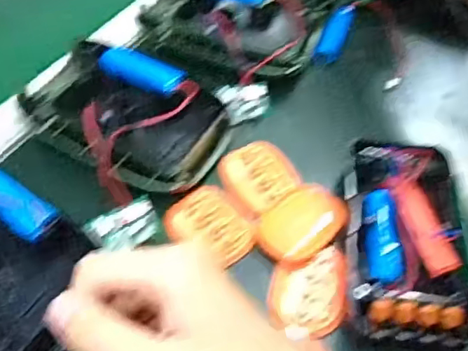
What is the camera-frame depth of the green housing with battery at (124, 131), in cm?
41.7
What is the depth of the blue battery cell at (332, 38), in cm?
50.9
